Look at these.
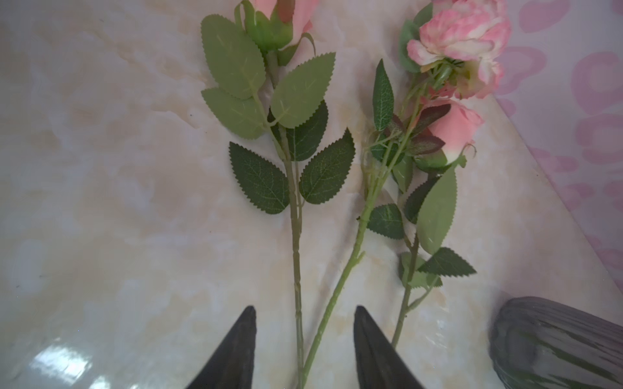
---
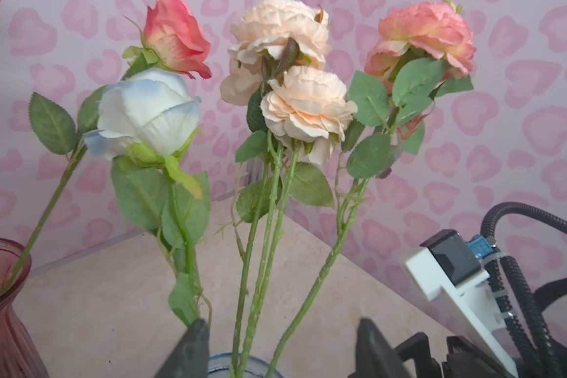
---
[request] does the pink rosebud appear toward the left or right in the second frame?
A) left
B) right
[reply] A) left
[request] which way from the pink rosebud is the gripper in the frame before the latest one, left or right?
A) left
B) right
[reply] A) left
